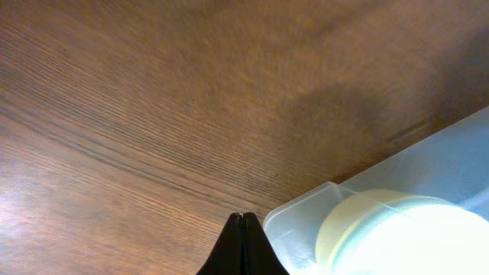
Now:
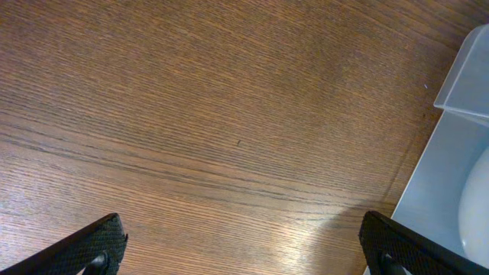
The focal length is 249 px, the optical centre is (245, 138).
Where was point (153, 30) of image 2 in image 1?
[217, 72]
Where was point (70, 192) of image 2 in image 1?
[120, 203]
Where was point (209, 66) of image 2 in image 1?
[259, 106]
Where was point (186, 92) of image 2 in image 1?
[236, 126]
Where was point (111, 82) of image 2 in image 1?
[174, 110]
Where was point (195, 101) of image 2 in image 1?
[243, 135]
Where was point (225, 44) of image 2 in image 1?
[275, 89]
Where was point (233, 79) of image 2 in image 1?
[278, 119]
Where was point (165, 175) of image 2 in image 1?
[206, 197]
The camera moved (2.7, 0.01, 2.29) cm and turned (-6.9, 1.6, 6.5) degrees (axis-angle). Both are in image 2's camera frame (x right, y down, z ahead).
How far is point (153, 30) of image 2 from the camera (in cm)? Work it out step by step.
Match in image 1: (217, 72)
Lens distortion: small
Without the rotation = (217, 72) rotated by (6.9, -1.6, -6.5) degrees = (199, 43)
Parallax in x = 199 - 153 = 46 px
Pixels from centre = 199 - 245 = -46 px
Depth = (focal length * move right - pixels from centre * move ahead) / parallax = (249 * 2.7 - (-46) * 2.29) / 46 = (672.3 - (-105.34)) / 46 = 777.64 / 46 = 16.9 cm
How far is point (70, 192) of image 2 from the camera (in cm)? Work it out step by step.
Match in image 1: (120, 203)
Lens distortion: small
Without the rotation = (120, 203) rotated by (6.9, -1.6, -6.5) degrees = (121, 186)
Parallax in x = 121 - 70 = 51 px
Pixels from centre = 121 - 245 = -124 px
Depth = (focal length * move right - pixels from centre * move ahead) / parallax = (249 * 2.7 - (-124) * 2.29) / 51 = (672.3 - (-283.96)) / 51 = 956.26 / 51 = 18.8 cm
